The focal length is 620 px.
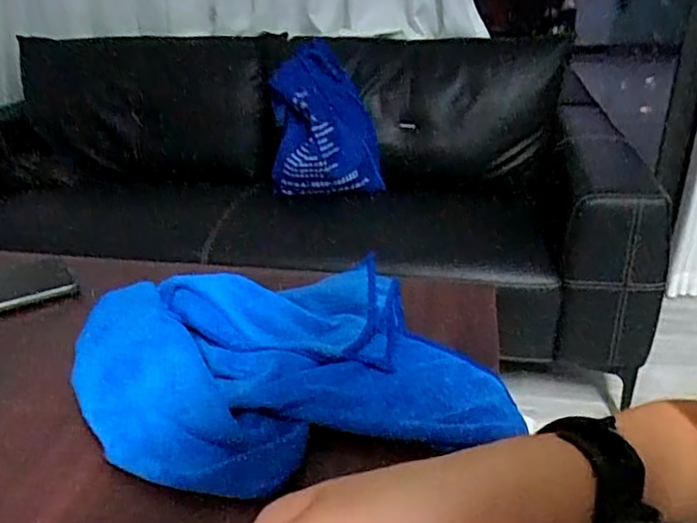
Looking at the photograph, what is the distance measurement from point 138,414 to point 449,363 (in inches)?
8.30

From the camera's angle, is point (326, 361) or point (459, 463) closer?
point (459, 463)

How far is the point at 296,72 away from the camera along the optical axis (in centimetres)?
156.5

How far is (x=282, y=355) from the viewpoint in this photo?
41.8 centimetres

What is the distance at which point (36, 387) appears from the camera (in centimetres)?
45.1

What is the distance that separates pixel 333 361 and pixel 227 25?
5.159 ft

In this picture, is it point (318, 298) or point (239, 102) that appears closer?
point (318, 298)

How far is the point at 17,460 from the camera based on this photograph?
38.1cm

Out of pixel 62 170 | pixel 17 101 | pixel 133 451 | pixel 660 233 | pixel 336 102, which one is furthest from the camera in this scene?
pixel 62 170

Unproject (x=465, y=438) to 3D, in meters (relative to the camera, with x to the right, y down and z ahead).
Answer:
(0.071, 0.107, 0.375)

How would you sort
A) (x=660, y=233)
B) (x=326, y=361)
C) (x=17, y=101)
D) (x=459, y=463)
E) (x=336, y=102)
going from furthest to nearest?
1. (x=17, y=101)
2. (x=336, y=102)
3. (x=660, y=233)
4. (x=326, y=361)
5. (x=459, y=463)

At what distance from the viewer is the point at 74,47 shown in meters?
1.90

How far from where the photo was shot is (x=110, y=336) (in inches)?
16.80

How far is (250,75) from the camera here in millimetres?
1995

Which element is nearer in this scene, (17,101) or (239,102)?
(17,101)

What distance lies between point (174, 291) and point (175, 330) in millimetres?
39

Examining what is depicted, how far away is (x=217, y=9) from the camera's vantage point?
65.15 inches

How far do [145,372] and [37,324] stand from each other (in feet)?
0.57

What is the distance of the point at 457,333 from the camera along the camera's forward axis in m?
1.41

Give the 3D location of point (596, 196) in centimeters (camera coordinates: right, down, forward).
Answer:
(52.1, -13.7, 130.2)

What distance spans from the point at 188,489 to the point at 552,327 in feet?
3.86

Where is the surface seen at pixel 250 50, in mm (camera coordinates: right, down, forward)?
(-300, -644, 1890)

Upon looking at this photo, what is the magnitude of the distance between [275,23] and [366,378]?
1536 millimetres
